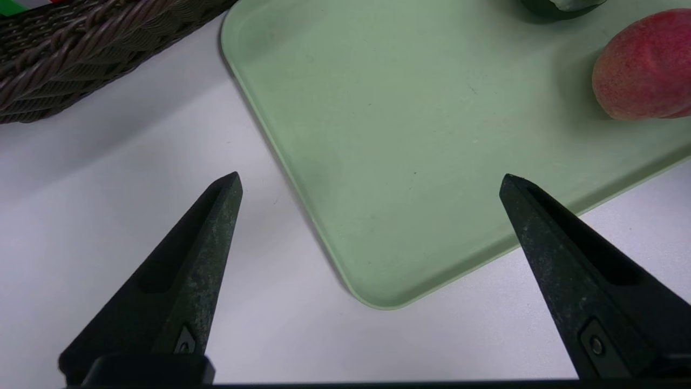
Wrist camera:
Distance of the point at x=200, y=108 from the lens? Answer in meters.
Roughly 0.281 m
Length of the straight line joining the point at x=200, y=108 and the point at x=639, y=303? Answer in meters.
Roughly 0.291 m
How far away does the point at x=643, y=347 sit from the point where this was shot? Answer in meters.
Roughly 0.063 m
Tell me whether the point at x=219, y=206 is closer to the camera than the point at x=354, y=41. Return a boolean.
True
Camera distance of the point at x=353, y=87? Answer in meters.
Roughly 0.276 m
how far away is the point at x=219, y=206 from the point at x=353, y=87
Answer in meters.
Roughly 0.200 m
